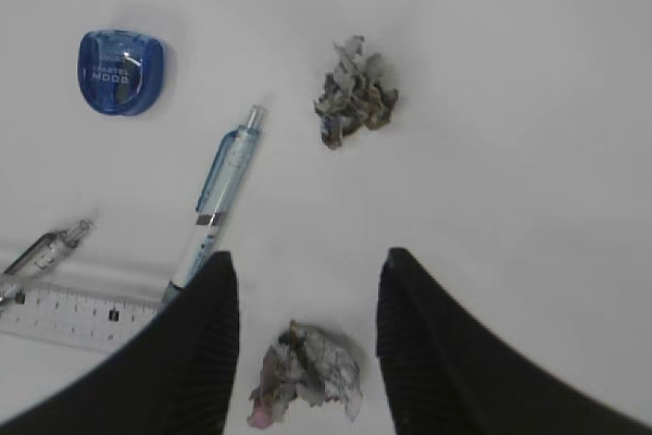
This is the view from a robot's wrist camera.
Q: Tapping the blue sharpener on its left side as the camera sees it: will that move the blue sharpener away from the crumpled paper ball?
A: No.
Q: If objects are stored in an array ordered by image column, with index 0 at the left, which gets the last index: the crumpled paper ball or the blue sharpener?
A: The crumpled paper ball.
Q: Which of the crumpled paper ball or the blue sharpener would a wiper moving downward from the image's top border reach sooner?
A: The blue sharpener.
